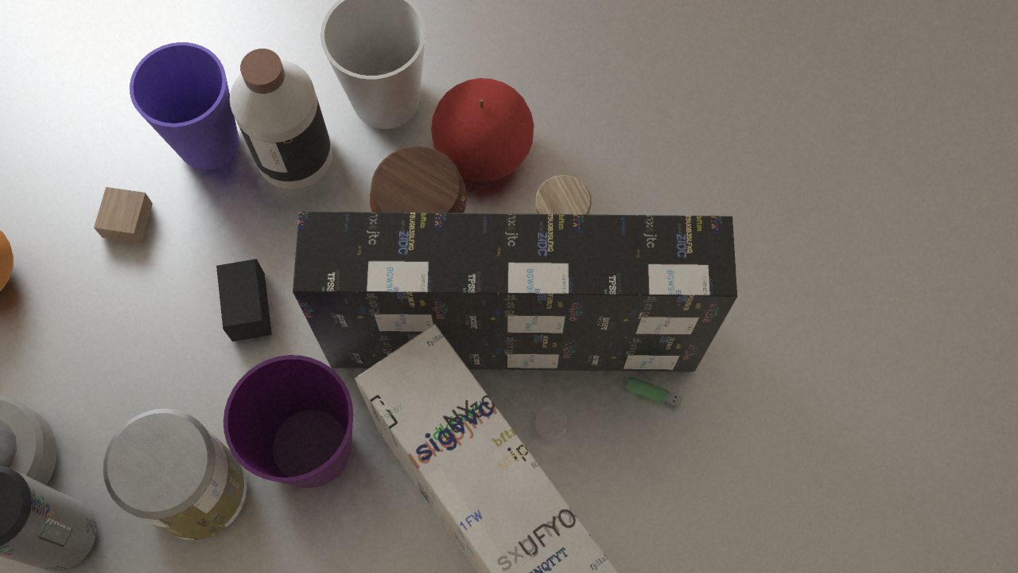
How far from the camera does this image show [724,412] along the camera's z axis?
89.1cm

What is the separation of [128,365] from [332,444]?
0.17 meters

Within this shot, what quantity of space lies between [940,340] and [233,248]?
0.57 m

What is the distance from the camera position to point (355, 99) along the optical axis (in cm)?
92.5

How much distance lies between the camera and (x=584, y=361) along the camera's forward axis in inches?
34.55

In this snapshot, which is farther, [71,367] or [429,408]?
[71,367]

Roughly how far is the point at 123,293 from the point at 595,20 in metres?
0.46

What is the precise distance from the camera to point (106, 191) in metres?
0.93

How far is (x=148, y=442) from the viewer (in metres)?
0.77

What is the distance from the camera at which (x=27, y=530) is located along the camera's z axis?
2.423ft

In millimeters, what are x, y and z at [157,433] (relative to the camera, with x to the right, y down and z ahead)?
(-234, 98, 772)

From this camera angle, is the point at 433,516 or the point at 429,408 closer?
the point at 429,408

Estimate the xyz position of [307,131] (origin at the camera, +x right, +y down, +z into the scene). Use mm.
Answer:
(-154, -118, 883)

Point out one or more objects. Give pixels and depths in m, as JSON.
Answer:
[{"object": "cup", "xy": [377, 52], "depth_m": 0.964}, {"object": "bottle", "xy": [281, 120], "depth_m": 0.857}]

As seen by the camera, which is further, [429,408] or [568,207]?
[568,207]

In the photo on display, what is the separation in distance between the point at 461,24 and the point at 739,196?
0.929 ft

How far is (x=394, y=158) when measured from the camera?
85.4 cm

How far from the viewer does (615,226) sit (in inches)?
29.59
